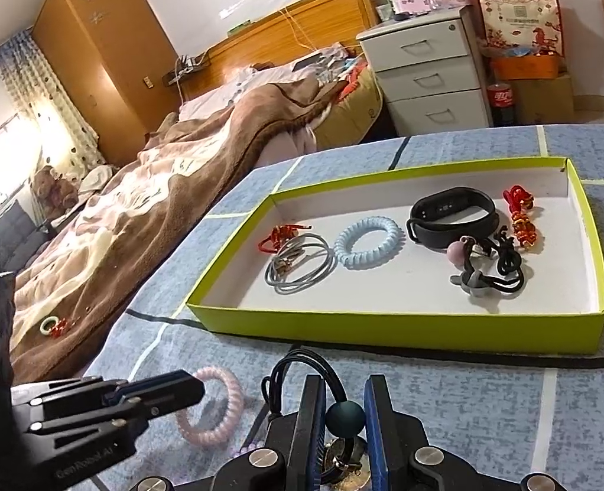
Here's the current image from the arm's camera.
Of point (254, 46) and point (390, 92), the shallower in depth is point (390, 92).
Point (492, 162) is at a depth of 0.246m.
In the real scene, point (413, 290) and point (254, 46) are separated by 2.051m, point to point.
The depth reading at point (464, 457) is 0.130m.
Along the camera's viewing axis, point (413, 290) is 0.222m out.
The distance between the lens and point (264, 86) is 1.203m.
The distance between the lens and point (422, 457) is 0.067m.
